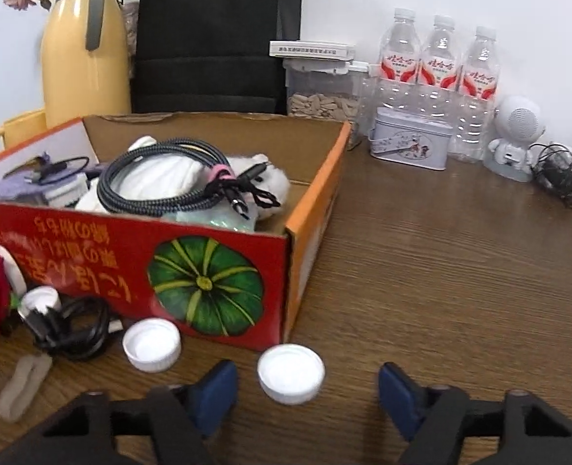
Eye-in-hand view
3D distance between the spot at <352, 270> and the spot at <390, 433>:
127 millimeters
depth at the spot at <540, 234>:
329 millimeters
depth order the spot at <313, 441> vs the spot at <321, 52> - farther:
the spot at <321, 52>
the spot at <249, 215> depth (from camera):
205 millimeters
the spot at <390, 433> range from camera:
140 millimeters
